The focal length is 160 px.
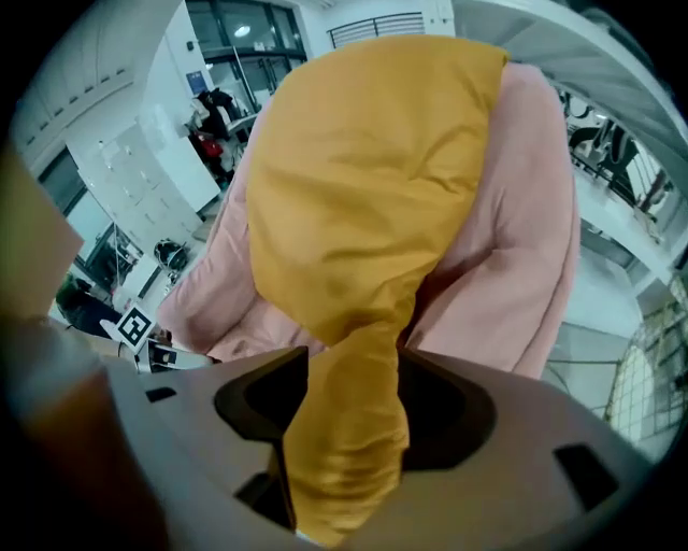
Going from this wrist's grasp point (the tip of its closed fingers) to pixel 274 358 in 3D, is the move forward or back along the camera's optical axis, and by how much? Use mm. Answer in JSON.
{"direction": "back", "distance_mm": 37}

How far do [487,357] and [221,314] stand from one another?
479 mm

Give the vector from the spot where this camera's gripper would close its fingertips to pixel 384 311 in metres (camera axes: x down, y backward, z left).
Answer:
(-0.006, -0.082, -0.049)

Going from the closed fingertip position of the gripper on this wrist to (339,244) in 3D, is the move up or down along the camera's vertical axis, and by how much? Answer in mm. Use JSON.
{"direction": "up", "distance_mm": 82}

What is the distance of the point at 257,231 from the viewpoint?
247 mm

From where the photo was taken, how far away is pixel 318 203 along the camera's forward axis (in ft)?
0.55

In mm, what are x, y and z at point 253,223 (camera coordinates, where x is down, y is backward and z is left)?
(-84, -250, 165)

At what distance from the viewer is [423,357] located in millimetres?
71

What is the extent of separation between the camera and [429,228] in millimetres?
153

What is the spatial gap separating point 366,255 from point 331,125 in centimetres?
14.6

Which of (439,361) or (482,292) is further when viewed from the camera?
(482,292)

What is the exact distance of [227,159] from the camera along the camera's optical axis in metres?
2.05

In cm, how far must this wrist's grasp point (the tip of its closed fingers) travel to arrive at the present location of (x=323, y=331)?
13.1

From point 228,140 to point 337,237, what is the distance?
337.6 centimetres

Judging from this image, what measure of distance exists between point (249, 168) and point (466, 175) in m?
0.32

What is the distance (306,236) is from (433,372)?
176mm

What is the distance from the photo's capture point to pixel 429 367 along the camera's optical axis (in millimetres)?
62

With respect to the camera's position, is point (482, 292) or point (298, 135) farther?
point (298, 135)

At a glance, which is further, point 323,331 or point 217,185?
point 217,185

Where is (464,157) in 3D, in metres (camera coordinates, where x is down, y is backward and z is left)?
(-0.110, -0.117, -0.111)

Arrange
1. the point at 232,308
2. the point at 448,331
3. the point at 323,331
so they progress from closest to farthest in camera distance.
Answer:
the point at 448,331 < the point at 323,331 < the point at 232,308

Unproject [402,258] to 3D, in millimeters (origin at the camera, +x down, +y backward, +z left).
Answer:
(-14, -168, -57)

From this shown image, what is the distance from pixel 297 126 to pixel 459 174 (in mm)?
195

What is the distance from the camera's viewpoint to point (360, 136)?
0.424 feet

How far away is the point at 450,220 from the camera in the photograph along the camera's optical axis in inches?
5.92

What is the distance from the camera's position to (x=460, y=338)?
5.17 inches

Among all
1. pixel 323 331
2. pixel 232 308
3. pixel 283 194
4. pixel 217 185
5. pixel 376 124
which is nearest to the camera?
pixel 376 124
